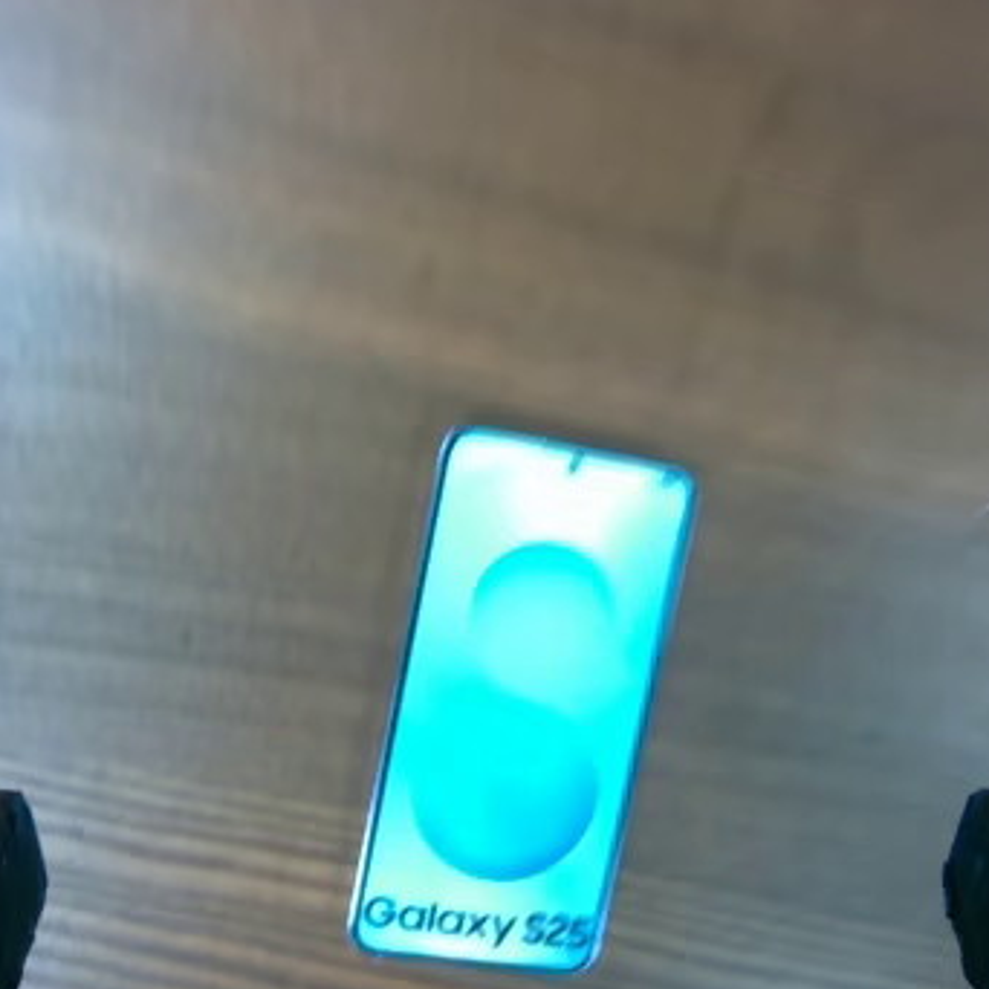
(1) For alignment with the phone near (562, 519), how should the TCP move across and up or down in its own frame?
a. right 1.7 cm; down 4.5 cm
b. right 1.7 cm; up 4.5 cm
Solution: a
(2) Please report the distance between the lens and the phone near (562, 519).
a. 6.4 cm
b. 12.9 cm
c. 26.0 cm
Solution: c
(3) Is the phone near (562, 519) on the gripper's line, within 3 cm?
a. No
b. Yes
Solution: a
